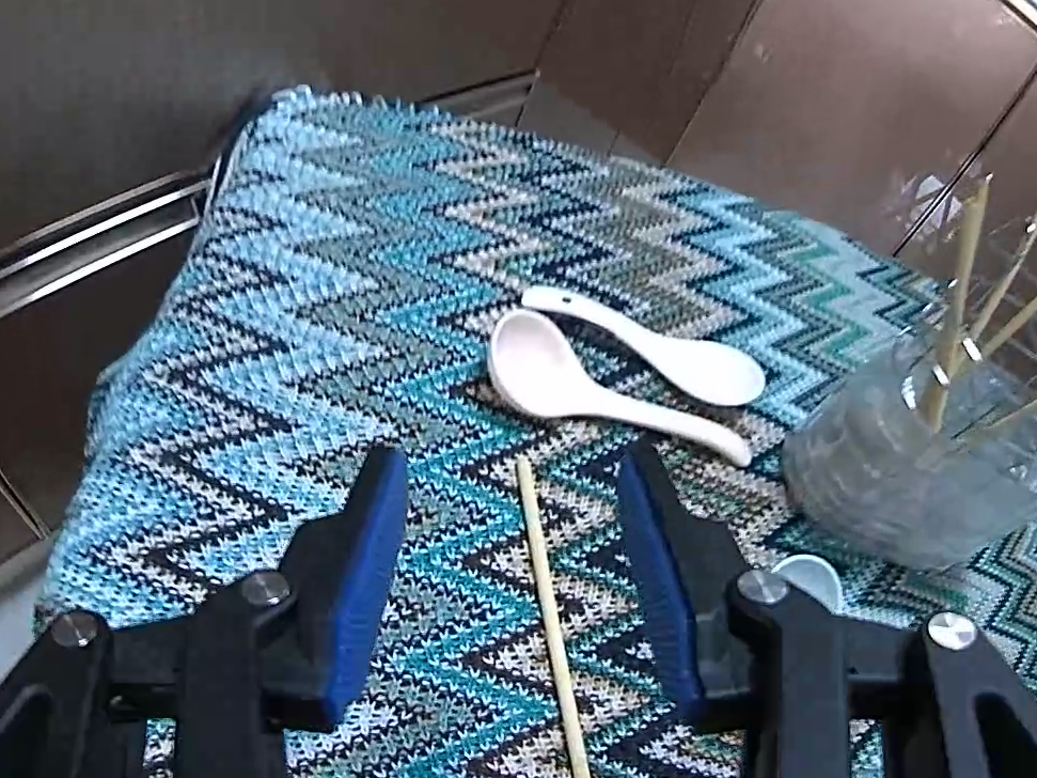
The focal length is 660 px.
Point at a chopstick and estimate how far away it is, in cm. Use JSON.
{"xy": [525, 476], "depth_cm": 26.5}
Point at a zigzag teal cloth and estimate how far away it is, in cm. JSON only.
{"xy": [365, 239], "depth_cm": 32.8}
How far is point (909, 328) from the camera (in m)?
0.449
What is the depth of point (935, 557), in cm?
27.7
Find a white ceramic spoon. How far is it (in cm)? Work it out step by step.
Location: (716, 374)
Opposite edges: (527, 289), (760, 393)
Apparent size = sqrt((760 - 527)^2 + (393 - 289)^2) = 255 px
Real size: about 13.4 cm
Distance = focal length * real size / apparent size = 660 * 13.4 / 255 = 34.7 cm
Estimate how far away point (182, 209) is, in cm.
37.7
